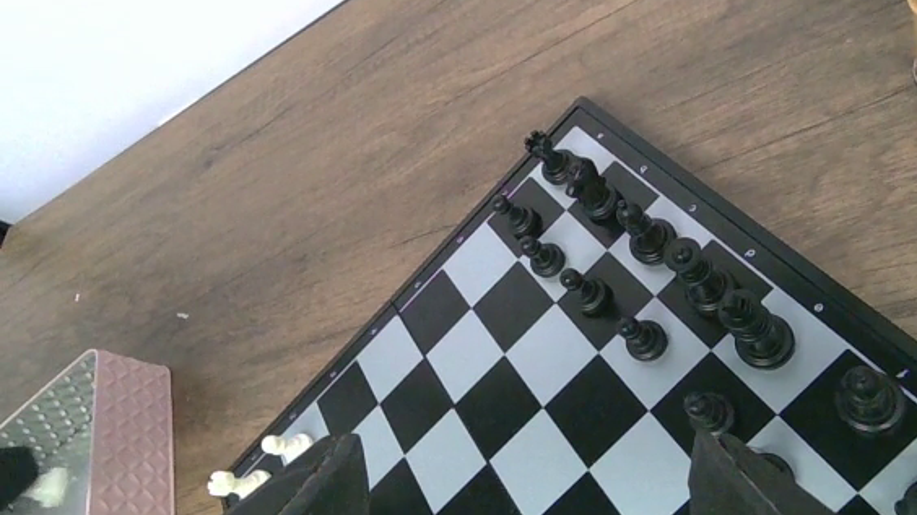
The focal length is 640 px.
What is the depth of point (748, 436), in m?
0.210
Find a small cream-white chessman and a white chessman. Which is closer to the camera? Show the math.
Small cream-white chessman: pixel (49, 489), depth ~ 44.9 cm
White chessman: pixel (277, 444), depth ~ 30.0 cm
Comparison: 30.0 < 44.9
Answer: white chessman
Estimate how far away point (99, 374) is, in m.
0.388
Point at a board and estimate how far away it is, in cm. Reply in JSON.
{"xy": [529, 447], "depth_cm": 25.1}
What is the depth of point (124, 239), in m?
0.559
